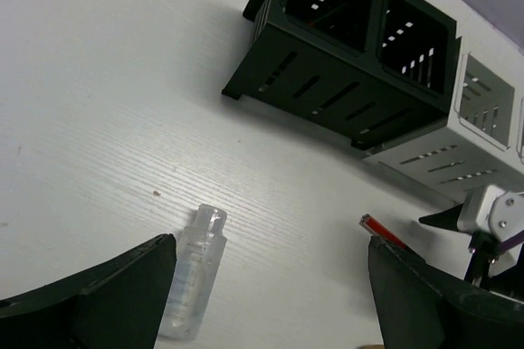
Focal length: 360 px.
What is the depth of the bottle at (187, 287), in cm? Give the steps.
Actual size ≈ 11.6 cm
Edges: (172, 338), (213, 207)
Size in pixels = √((213 − 172)² + (338 − 207)²) = 137 px
Depth = focal length × actual size / size in pixels = 360 × 11.6 / 137 = 30.5 cm
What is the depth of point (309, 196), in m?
0.405
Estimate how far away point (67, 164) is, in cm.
30.8
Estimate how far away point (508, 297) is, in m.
0.332
